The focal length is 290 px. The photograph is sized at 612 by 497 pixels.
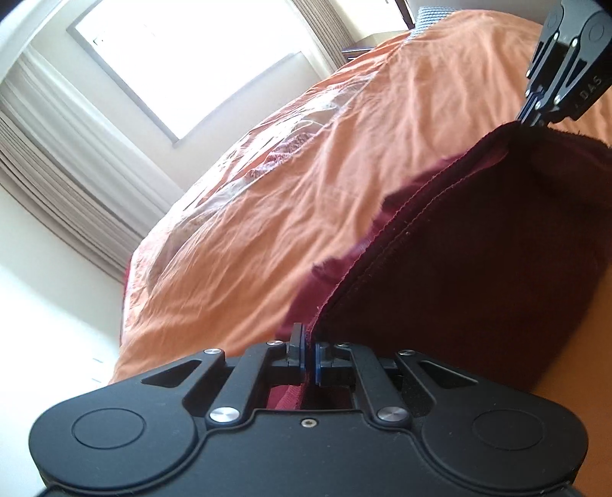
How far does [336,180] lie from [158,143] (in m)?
2.270

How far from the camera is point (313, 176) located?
560 mm

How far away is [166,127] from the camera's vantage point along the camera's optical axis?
2051 millimetres

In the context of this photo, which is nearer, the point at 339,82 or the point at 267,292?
the point at 267,292

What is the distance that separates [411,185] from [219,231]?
0.368m

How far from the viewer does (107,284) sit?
2.188 m

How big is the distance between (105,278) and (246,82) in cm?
224.4

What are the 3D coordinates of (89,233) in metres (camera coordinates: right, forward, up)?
(-1.996, 2.032, 0.284)

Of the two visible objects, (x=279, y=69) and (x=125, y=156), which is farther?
(x=279, y=69)

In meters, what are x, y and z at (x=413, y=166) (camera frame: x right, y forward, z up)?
(0.175, 0.440, 0.164)

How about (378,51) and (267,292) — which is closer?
(267,292)

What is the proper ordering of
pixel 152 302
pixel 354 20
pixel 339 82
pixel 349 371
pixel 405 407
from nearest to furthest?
pixel 405 407 < pixel 349 371 < pixel 152 302 < pixel 339 82 < pixel 354 20

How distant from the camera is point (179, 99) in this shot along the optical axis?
6.613 feet

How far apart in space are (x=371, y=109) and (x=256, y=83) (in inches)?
84.38

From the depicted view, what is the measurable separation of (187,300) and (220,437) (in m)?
0.504

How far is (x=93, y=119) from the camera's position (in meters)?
1.597

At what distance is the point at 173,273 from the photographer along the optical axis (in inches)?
21.70

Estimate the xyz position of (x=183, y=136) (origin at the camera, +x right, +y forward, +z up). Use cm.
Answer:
(-110.9, 217.2, 112.7)

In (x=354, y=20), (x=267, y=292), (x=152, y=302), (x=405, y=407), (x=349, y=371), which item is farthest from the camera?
(x=354, y=20)

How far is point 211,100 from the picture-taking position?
2158mm

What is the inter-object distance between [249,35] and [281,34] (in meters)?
0.315

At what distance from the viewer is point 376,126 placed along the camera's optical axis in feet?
1.842

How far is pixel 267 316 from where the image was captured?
0.424m
